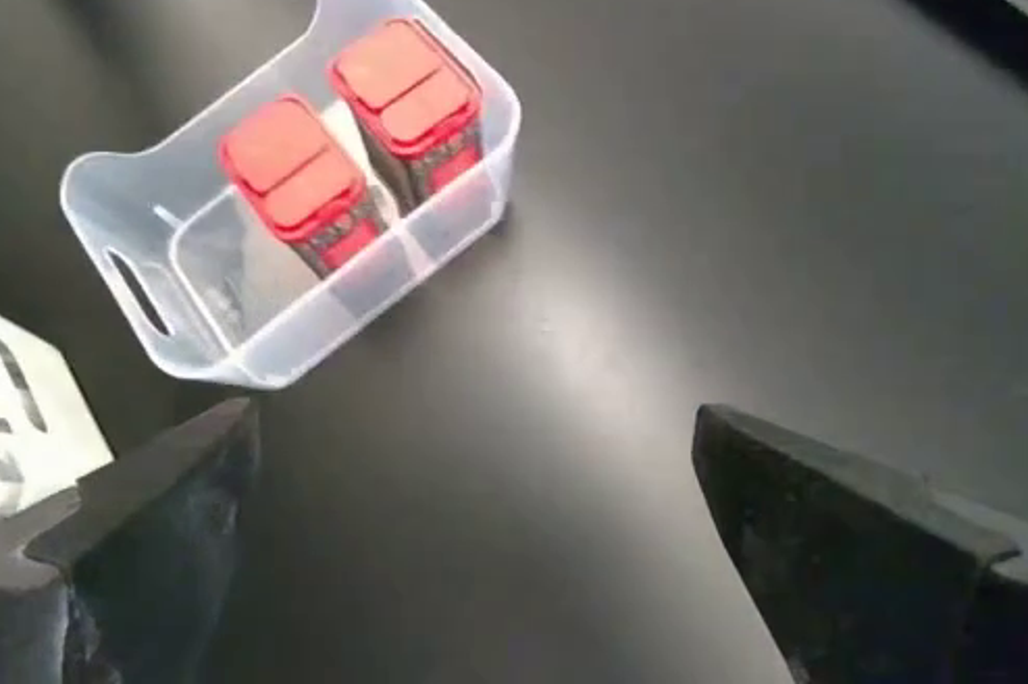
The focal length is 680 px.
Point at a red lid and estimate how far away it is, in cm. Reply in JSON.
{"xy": [410, 92], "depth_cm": 29.4}
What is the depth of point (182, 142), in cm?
34.9
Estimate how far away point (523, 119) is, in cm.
36.9
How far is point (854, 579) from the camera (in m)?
0.074
